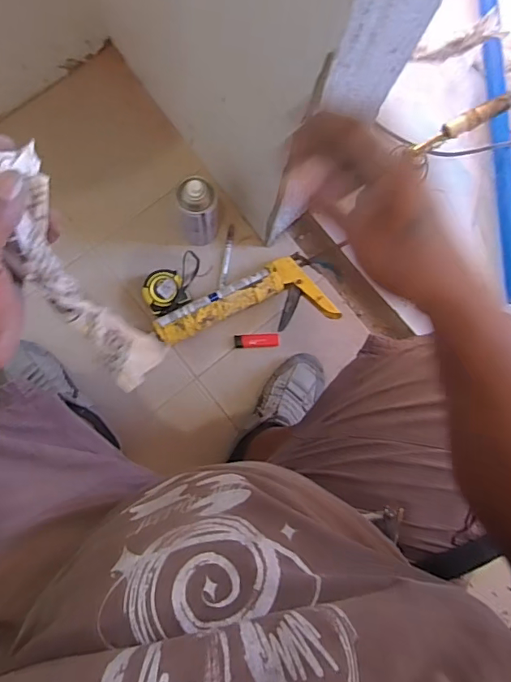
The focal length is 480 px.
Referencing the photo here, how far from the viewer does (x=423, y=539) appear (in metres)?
0.468

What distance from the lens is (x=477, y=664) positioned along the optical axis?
0.233 m

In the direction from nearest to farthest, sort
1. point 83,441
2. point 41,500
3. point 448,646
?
point 448,646 → point 41,500 → point 83,441

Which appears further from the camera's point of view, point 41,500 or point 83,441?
point 83,441

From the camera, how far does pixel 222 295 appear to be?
0.812 meters

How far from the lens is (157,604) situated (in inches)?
11.69

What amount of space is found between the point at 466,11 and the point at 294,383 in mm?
808

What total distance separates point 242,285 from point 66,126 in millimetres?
439

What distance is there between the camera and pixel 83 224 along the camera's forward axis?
864 mm

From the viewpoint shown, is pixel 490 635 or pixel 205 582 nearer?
pixel 490 635

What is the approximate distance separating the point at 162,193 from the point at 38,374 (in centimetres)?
38.0

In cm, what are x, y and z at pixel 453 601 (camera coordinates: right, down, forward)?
(11.3, 14.9, 27.5)

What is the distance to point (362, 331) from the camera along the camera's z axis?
2.796 feet

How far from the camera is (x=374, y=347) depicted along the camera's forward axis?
0.572 meters

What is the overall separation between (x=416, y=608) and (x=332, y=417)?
0.296m

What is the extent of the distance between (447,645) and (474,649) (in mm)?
13

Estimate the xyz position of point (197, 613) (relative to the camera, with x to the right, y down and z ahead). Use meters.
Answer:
(-0.035, 0.166, 0.293)

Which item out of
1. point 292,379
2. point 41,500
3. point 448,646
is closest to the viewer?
point 448,646

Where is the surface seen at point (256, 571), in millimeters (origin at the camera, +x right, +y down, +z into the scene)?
(1, 146, 306)

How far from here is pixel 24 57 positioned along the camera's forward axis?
799 millimetres

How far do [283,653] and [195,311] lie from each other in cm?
60.8

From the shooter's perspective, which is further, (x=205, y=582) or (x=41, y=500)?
(x=41, y=500)

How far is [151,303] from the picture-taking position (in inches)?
32.31
